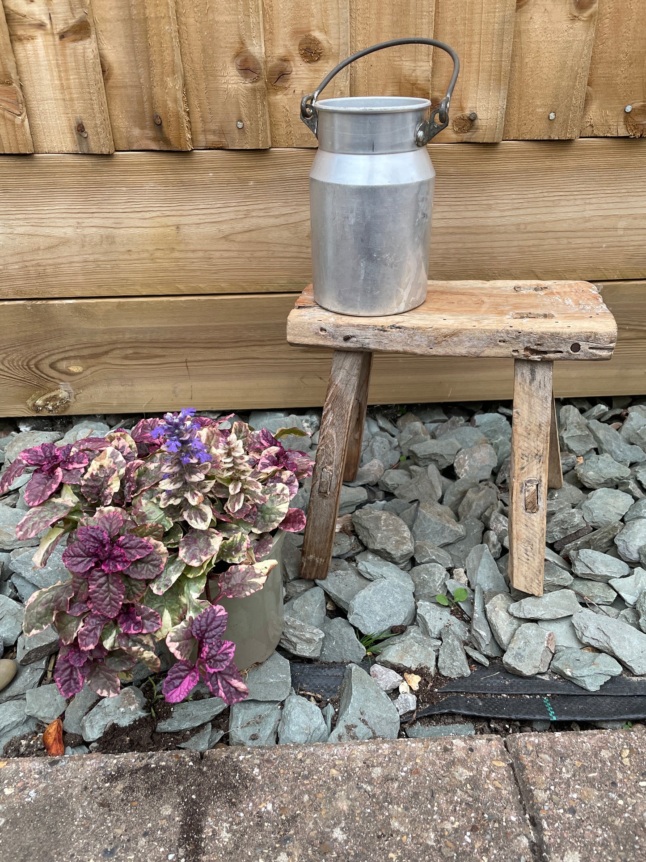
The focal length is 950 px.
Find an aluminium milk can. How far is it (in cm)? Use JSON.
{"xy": [373, 196], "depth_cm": 80.4}
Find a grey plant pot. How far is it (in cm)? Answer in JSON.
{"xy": [257, 616], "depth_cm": 83.0}
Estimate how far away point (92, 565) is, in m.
0.73
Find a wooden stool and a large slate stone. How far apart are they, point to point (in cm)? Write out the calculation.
Wooden stool: at (458, 333), depth ≈ 84.1 cm
Large slate stone: at (364, 709), depth ≈ 82.1 cm
Difference in the image plane ≈ 33.8 cm
Depth difference = 84.1 - 82.1 = 2.0 cm
Straight-line distance = √(difference in the image plane² + depth difference²) = √(33.8² + 2.0²) = 33.9 cm
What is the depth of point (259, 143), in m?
1.01
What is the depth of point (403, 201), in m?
0.81
